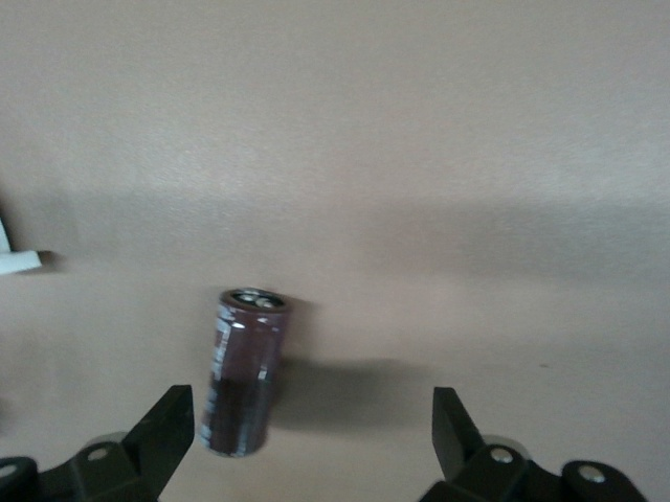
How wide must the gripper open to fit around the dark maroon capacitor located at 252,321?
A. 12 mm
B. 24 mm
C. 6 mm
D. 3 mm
B
